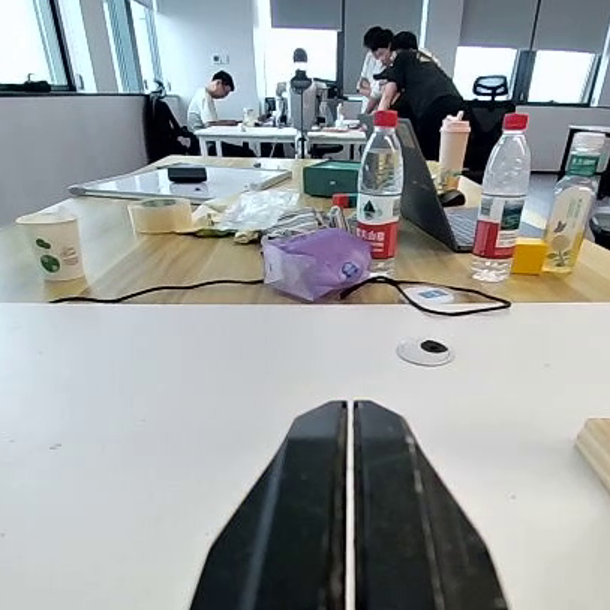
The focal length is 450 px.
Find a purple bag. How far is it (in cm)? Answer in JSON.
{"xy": [322, 261], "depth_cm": 59.3}
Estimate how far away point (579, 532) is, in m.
0.264
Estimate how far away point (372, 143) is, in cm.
61.7
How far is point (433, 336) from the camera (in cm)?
45.2
